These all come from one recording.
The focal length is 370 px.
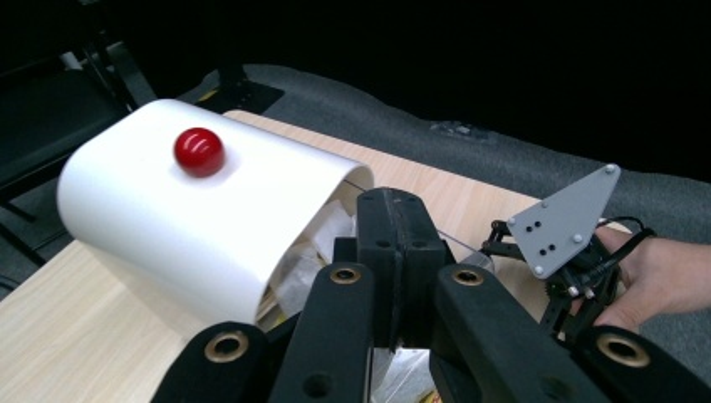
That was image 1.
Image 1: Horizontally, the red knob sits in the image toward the left.
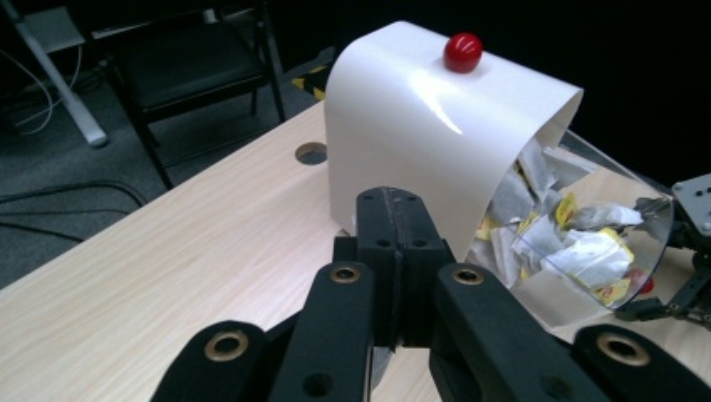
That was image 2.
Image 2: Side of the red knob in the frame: right.
